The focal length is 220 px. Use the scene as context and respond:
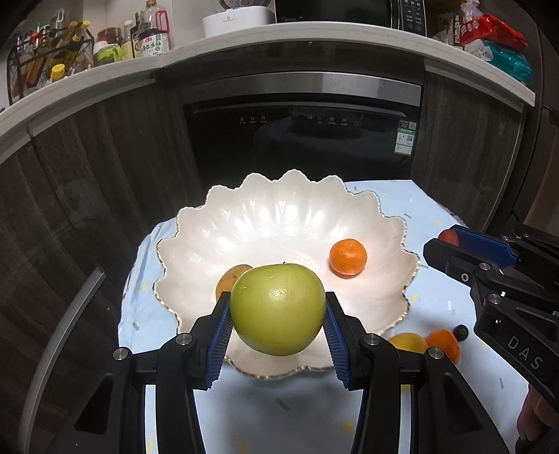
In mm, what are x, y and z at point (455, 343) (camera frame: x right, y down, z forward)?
(168, 107, 142)

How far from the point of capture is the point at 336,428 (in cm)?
13.1

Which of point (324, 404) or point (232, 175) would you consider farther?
point (232, 175)

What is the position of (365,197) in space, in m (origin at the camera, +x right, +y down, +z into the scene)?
(0.115, -0.041, 0.285)

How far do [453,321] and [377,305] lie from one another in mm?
117

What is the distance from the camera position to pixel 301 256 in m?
0.288

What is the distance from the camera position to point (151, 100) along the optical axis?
43.2 cm

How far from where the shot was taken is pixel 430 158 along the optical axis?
0.429m

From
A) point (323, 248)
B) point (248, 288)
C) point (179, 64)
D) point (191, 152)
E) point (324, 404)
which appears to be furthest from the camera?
point (191, 152)

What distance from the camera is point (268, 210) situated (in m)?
0.328

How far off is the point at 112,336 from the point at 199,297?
1.295ft

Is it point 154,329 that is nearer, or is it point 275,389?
point 275,389

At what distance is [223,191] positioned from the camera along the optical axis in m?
0.311

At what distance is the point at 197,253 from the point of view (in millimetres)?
263

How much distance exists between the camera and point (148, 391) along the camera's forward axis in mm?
152

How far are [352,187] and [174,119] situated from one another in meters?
0.496

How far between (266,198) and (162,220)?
1.264 ft

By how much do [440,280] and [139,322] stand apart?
38.8 centimetres

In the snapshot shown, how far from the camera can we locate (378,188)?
410 millimetres

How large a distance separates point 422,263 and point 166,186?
0.618m

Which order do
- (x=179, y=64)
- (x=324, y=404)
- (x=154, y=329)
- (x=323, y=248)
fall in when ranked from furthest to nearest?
(x=179, y=64) > (x=323, y=248) > (x=154, y=329) > (x=324, y=404)

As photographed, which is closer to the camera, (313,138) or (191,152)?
(313,138)

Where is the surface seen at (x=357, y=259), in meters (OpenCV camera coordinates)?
(0.088, 0.035, 0.239)
